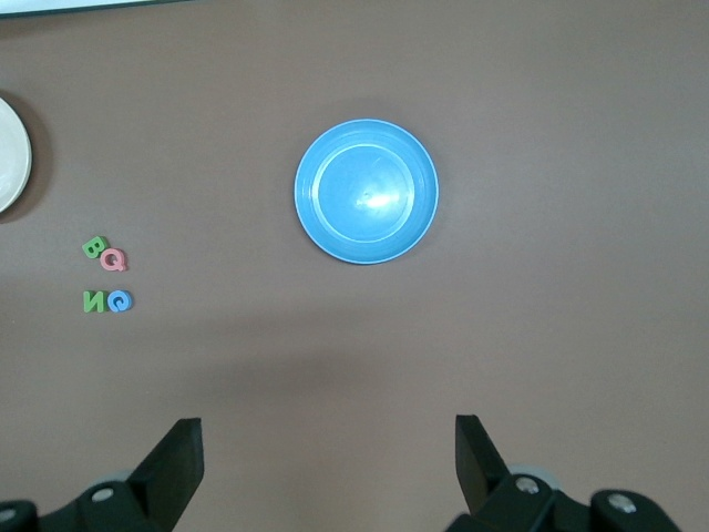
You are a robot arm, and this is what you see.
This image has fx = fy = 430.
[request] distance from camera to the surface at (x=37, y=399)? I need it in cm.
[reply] 65
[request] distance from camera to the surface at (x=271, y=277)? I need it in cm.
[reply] 62
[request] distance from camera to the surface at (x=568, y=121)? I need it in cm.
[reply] 60
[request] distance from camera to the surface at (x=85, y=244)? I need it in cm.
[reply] 62
